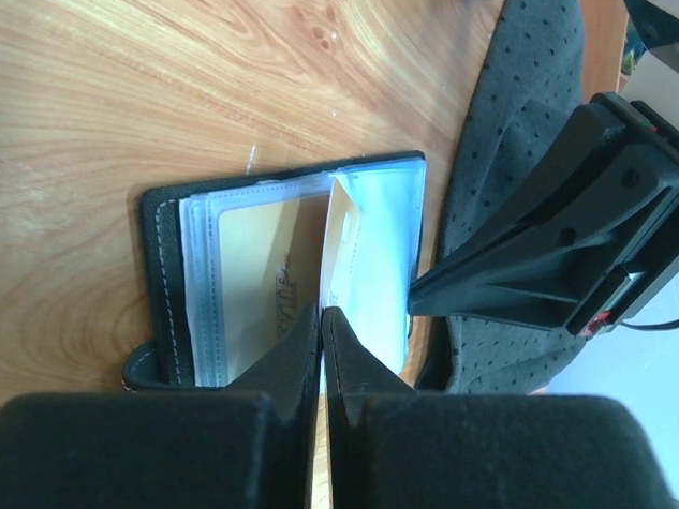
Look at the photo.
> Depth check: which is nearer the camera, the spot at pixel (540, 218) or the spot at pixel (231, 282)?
spot at pixel (231, 282)
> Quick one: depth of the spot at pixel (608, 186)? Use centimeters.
18.6
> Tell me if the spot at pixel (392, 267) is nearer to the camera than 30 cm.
Yes
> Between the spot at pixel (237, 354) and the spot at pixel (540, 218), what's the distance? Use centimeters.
15.2
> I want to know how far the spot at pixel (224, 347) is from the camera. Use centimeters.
14.7
